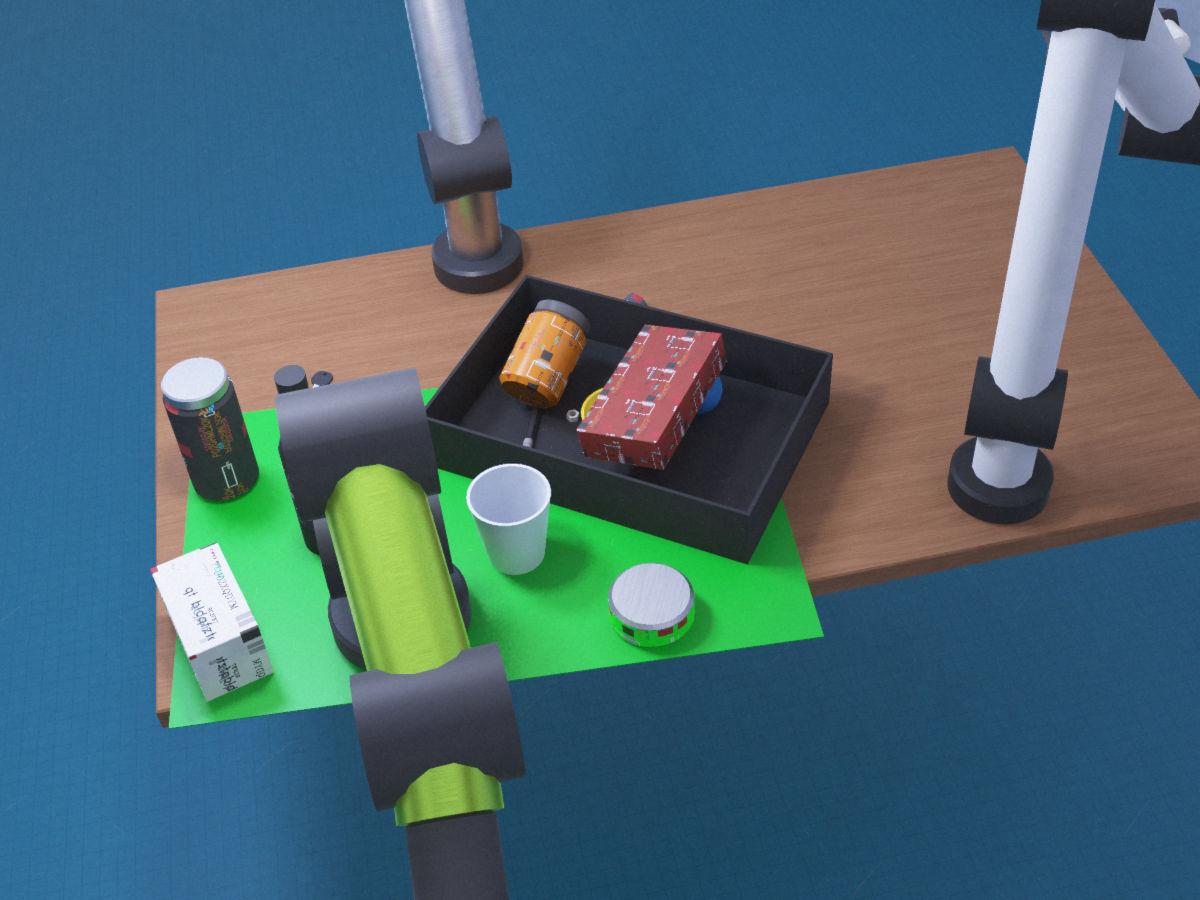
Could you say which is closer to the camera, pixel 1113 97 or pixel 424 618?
pixel 424 618

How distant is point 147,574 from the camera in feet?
7.877

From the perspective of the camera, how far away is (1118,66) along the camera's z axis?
1.258 meters

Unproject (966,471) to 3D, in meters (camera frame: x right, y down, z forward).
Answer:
(0.384, 0.023, 1.558)

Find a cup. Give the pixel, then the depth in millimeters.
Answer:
[511, 504], 1547 millimeters

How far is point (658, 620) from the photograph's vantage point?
1438 mm

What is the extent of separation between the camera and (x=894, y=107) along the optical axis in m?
3.242

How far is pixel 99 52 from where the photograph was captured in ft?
11.740

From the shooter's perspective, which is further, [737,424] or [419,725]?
[737,424]

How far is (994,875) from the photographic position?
195.9 cm

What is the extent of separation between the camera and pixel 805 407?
1579 mm

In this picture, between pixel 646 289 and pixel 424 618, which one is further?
pixel 646 289

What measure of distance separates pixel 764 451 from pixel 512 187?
1.609 meters

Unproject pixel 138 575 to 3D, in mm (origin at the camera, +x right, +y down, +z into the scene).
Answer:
(-745, 203, 2400)

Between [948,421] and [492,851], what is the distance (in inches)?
31.44

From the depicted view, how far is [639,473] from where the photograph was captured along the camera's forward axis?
1.622 metres

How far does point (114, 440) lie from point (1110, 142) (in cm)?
208.3

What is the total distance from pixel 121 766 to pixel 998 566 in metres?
1.355
